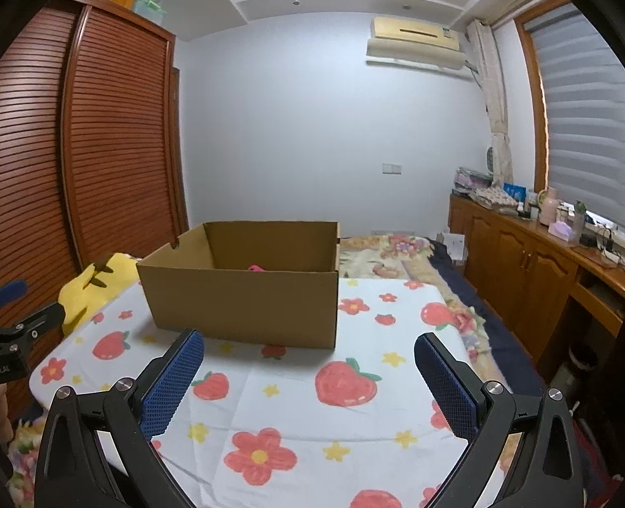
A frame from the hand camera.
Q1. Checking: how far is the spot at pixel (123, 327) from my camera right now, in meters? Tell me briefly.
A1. Relative to the camera, the spot at pixel (123, 327) sits at a depth of 0.356 m.

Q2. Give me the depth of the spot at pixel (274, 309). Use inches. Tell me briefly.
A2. The spot at pixel (274, 309) has a depth from the camera of 12.6 in.

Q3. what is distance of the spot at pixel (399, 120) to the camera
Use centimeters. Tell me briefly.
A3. From where the picture was taken, the spot at pixel (399, 120) is about 189.5 cm away.

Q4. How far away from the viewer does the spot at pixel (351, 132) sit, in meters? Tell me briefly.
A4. The spot at pixel (351, 132) lies at roughly 1.975 m from the camera.

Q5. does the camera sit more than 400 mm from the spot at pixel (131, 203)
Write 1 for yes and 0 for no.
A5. 1

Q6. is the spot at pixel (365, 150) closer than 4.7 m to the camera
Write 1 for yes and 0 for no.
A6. 1

